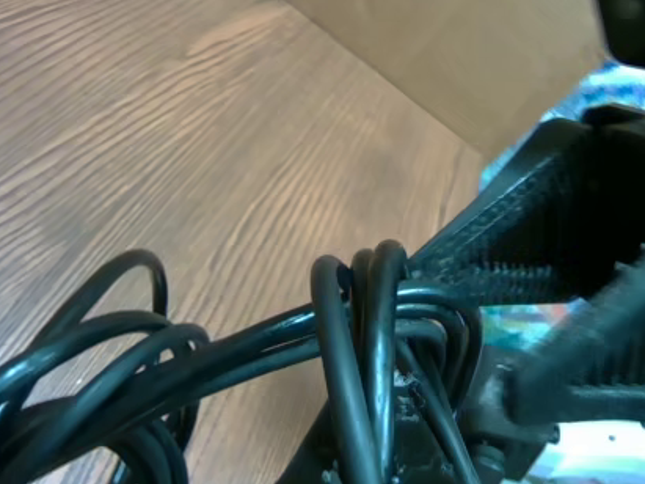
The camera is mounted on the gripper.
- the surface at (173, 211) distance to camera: 48.0 centimetres.
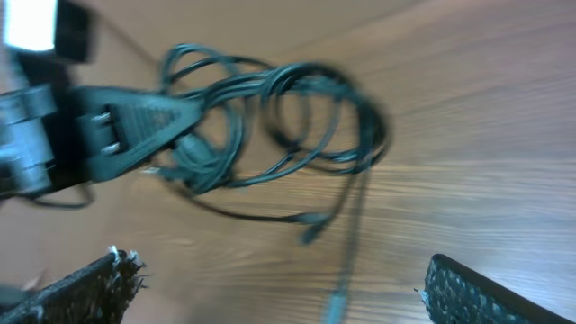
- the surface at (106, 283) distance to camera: 7.7 centimetres.
